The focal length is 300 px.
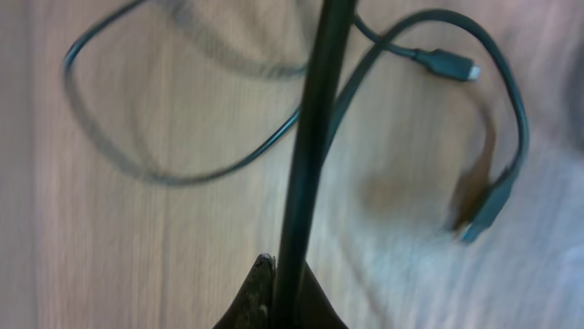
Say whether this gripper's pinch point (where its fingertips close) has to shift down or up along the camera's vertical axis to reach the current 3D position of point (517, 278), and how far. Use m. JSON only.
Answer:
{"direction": "down", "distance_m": 0.030}

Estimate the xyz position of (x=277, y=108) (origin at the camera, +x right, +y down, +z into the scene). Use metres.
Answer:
(-0.008, -0.038, 0.205)

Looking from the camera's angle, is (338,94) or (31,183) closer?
(338,94)

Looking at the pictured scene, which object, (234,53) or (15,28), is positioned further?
(15,28)

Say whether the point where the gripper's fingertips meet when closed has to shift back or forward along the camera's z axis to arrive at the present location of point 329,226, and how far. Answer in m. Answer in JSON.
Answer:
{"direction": "forward", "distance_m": 0.105}

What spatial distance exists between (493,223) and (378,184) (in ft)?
0.220

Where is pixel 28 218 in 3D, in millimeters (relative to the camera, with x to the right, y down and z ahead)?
(-268, 57, 301)

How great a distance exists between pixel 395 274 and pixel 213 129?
0.162 m

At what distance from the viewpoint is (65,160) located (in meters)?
0.280

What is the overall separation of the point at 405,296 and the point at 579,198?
4.26 inches

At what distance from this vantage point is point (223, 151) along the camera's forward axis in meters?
0.222

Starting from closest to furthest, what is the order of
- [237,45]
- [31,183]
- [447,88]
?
1. [447,88]
2. [237,45]
3. [31,183]

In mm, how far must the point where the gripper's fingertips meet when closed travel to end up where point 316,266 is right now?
118

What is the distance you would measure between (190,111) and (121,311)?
0.650ft

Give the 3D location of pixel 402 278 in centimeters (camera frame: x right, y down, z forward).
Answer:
(7.2, 7.3, 18.7)

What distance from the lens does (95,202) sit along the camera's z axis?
0.271 metres

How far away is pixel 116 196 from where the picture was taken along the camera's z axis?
0.262 meters

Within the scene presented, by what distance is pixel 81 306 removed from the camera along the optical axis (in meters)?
0.290

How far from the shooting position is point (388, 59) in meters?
0.180

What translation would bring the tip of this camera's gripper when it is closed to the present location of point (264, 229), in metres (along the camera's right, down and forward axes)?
(-0.018, 0.014, 0.122)

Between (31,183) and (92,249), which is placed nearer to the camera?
(92,249)

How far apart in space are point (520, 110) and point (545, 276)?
93 millimetres

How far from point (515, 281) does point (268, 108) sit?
183mm

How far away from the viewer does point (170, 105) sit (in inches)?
9.24

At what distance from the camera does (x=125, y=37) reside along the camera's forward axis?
0.800 ft

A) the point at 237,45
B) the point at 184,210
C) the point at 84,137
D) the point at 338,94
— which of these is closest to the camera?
the point at 338,94

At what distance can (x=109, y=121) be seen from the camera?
25.7cm
